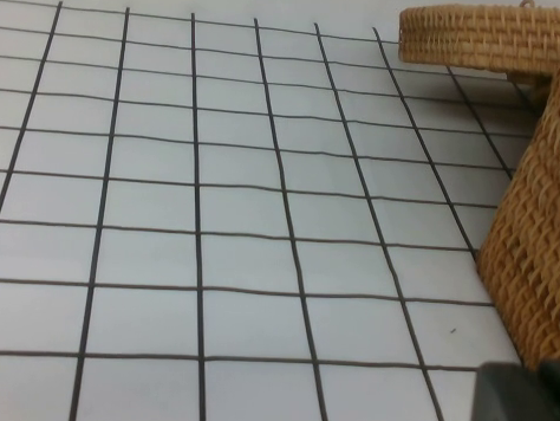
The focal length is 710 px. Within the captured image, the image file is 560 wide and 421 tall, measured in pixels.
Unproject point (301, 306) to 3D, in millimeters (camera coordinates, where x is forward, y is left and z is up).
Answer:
(397, -12, -54)

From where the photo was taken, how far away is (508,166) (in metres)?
0.568

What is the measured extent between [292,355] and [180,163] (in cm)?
17.5

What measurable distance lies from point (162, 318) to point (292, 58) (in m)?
0.344

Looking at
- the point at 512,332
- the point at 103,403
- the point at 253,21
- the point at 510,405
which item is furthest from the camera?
the point at 253,21

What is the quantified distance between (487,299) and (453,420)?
0.099 m

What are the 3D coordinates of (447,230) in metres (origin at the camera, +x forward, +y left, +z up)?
(0.484, -0.111, -0.013)

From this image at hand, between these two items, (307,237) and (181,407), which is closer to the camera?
(181,407)

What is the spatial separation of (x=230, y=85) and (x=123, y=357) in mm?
299

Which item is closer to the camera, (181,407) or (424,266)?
(181,407)

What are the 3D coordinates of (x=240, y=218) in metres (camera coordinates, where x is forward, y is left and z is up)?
(0.449, 0.025, -0.005)

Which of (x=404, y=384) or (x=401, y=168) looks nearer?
(x=404, y=384)

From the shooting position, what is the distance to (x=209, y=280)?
15.66 inches

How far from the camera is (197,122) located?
1.742ft

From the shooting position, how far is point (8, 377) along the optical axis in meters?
0.324

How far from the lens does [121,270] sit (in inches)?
15.43

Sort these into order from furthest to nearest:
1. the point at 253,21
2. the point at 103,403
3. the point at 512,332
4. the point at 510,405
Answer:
1. the point at 253,21
2. the point at 512,332
3. the point at 103,403
4. the point at 510,405

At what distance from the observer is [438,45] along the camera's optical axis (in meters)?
0.535

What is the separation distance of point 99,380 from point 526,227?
0.777ft

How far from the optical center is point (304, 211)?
46.8 cm

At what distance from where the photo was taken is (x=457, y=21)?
0.515 meters

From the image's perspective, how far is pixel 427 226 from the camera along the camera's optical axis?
48.2cm

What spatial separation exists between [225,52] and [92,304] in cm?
32.4
